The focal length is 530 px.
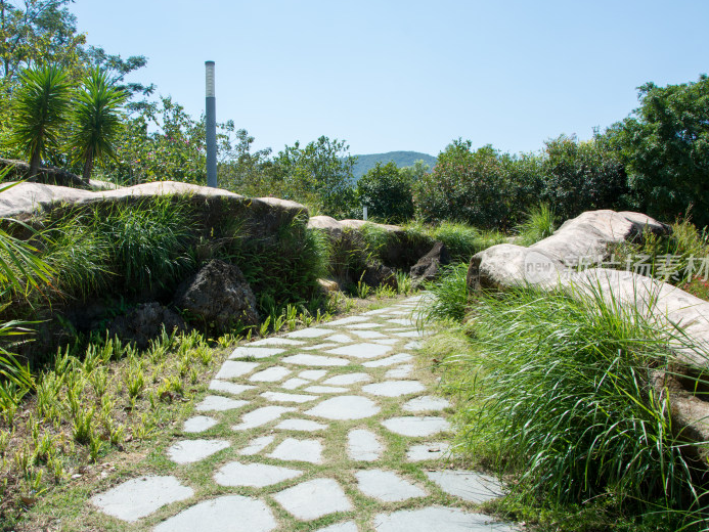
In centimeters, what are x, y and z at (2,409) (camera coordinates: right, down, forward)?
(-210, 86, 308)

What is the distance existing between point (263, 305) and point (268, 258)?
634mm

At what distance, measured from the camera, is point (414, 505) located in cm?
227

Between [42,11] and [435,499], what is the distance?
2723 cm

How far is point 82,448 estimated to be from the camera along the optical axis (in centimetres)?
276

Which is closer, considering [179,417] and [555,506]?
[555,506]

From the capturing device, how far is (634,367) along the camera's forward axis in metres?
2.29

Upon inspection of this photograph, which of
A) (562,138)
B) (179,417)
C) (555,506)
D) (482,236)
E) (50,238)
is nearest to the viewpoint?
(555,506)

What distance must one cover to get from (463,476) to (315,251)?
4625 millimetres

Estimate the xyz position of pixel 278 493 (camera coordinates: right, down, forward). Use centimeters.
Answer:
(-35, 104, 239)

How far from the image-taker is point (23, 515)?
216 centimetres

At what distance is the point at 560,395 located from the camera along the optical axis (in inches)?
88.2

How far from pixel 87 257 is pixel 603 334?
13.1 feet

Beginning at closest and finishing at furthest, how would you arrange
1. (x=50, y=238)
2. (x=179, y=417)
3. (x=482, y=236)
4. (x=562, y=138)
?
1. (x=179, y=417)
2. (x=50, y=238)
3. (x=482, y=236)
4. (x=562, y=138)

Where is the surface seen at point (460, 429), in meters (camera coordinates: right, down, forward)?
(0.59, 0.91, 2.93)

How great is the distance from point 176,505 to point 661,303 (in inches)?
99.7

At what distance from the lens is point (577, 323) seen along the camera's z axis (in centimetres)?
248

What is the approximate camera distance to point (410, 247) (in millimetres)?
10485

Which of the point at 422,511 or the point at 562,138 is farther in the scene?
the point at 562,138

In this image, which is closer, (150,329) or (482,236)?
(150,329)

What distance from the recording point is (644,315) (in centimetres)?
256

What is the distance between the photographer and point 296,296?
21.4 ft

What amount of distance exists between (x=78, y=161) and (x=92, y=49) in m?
25.1
